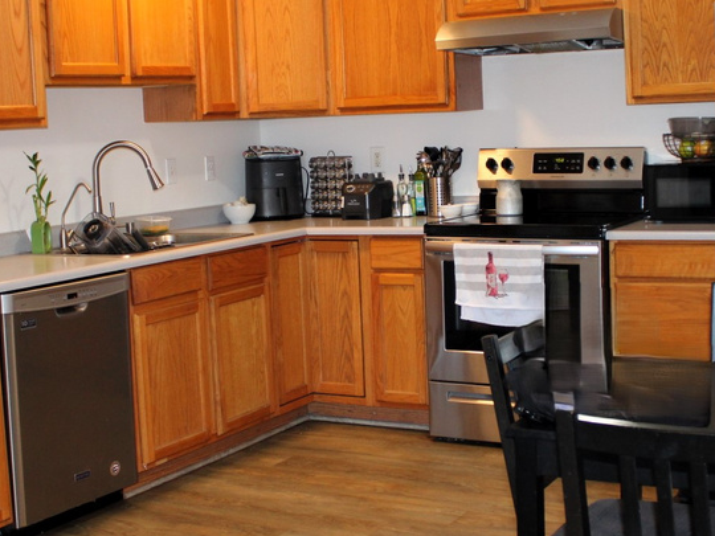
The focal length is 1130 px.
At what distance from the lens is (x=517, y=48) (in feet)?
15.7

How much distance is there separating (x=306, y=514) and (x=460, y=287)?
116cm

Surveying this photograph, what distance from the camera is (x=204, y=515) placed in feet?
13.2

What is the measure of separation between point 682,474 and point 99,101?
310 cm

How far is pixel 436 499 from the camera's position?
4.00 m

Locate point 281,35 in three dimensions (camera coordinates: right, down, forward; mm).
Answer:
(-340, -1051, 5158)

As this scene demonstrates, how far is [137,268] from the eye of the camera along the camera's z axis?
13.6ft

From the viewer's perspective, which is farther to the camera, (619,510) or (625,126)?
(625,126)

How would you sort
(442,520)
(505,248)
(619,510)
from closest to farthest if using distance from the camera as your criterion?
(619,510) < (442,520) < (505,248)

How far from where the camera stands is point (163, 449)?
429 centimetres

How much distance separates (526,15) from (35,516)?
2707mm

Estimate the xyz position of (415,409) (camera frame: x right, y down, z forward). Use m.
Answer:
(0.25, 0.61, 4.90)

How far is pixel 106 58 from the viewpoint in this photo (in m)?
4.44

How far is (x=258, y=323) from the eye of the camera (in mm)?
4792

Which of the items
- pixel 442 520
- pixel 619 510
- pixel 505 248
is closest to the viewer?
pixel 619 510

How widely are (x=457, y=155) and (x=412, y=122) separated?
1.00ft

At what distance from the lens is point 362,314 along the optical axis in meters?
4.95

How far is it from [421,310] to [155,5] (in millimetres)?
1656

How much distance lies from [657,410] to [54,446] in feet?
7.67

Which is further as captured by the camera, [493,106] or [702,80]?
[493,106]

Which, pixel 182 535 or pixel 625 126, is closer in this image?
pixel 182 535

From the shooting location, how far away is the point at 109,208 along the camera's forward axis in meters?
4.88

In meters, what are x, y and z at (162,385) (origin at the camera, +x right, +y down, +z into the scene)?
(-0.72, 0.44, 4.28)
